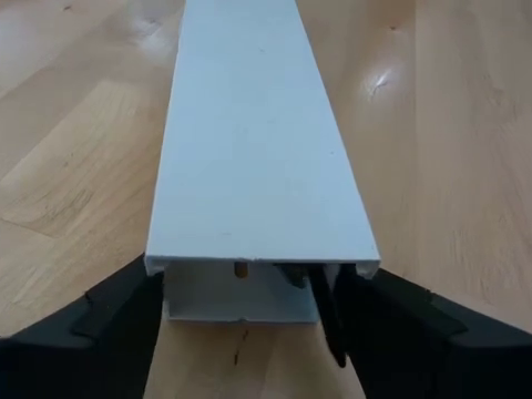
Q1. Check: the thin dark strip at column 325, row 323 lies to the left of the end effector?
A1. no

